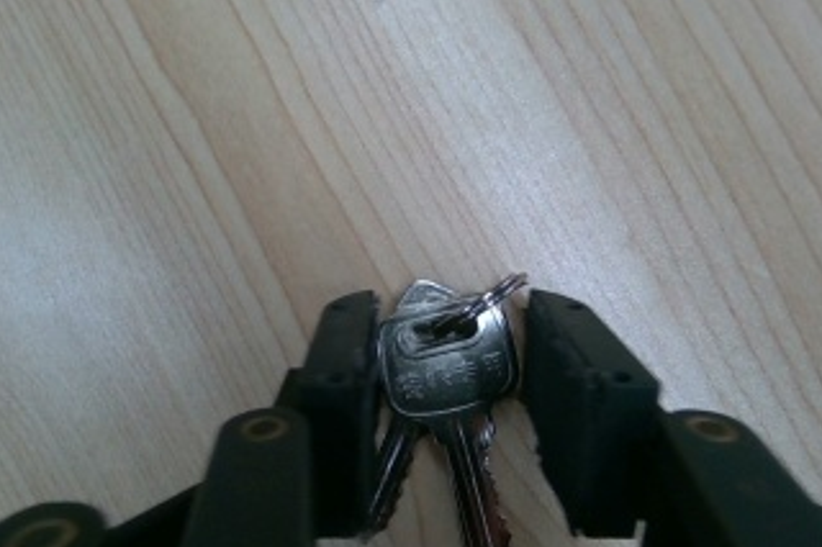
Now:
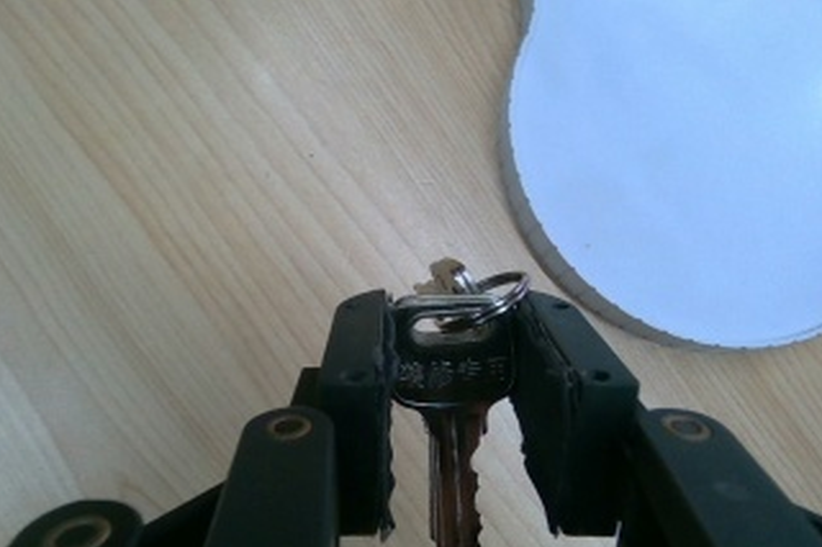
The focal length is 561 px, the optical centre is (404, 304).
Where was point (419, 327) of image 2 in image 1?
moved
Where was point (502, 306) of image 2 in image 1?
moved
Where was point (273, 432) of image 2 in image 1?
on the gripper
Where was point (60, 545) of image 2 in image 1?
on the gripper
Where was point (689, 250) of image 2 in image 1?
out of view
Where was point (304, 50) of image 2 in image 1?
out of view
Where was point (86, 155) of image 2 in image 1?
out of view
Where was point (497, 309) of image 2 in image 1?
moved
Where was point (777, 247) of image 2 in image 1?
out of view
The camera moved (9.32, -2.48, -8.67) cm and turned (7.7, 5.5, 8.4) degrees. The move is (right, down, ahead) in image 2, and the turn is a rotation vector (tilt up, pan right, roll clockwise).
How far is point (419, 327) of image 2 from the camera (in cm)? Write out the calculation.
In image 1: it moved, so can't triangulate
Depth by eye: about 10.4 cm
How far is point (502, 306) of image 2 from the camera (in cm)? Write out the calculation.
In image 1: it moved, so can't triangulate
Depth by eye: about 10.0 cm
